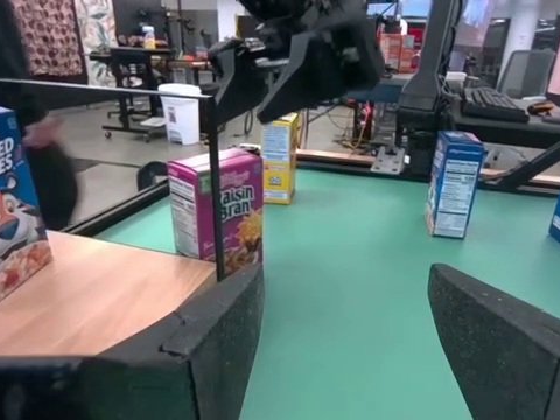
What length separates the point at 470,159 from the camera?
1.366 ft

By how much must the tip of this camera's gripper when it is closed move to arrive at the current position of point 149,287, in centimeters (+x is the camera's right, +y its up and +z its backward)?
(-11.6, -3.8, -18.3)

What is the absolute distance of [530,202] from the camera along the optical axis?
0.55m

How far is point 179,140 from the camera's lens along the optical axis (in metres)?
4.13

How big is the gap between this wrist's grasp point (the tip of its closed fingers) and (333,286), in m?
0.27

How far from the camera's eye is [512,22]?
4543mm

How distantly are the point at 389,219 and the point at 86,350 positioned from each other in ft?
1.25

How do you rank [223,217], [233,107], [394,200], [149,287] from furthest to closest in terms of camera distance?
[394,200] → [233,107] → [223,217] → [149,287]

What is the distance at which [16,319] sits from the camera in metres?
0.26

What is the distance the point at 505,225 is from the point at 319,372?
363 mm

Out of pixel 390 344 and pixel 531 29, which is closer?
pixel 390 344

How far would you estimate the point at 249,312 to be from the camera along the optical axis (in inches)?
3.51

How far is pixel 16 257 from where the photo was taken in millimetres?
287

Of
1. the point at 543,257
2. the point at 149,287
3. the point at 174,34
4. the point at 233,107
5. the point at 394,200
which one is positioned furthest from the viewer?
the point at 174,34

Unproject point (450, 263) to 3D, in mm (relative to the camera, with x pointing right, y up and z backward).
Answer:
(189, -58, -400)

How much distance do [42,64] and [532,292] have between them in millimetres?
5328

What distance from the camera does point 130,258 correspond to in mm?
329

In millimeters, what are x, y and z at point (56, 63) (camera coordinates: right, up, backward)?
(-2545, 1679, -4561)

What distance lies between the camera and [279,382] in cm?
26.2

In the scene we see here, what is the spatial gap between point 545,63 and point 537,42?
0.44 m

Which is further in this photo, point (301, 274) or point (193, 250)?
point (301, 274)

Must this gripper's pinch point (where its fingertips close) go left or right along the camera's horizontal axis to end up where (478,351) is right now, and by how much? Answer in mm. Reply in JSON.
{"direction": "right", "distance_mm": 22}

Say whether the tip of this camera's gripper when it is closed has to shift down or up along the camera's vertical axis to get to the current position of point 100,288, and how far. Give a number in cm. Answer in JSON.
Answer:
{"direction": "down", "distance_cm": 3.8}

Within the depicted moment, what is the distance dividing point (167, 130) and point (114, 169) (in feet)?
3.30

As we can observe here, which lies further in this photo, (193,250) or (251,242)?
(251,242)

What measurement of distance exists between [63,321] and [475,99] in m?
1.05

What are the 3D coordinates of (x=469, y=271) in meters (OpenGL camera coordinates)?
(0.202, -0.065, -0.385)
